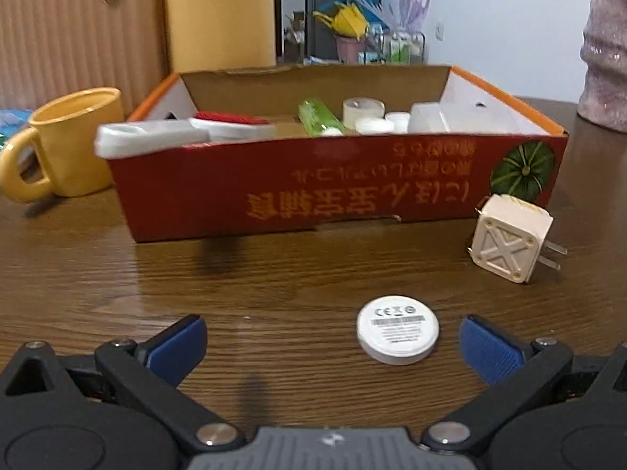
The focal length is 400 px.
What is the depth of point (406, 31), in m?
2.143
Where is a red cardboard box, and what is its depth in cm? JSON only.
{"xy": [337, 190], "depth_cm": 25.6}
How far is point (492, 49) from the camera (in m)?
1.286
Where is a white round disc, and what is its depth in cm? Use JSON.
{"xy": [398, 337], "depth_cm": 18.4}
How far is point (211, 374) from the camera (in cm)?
17.3
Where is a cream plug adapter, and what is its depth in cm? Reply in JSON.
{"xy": [510, 238], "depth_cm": 22.0}
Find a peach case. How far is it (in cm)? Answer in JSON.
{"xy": [60, 31], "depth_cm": 35.5}
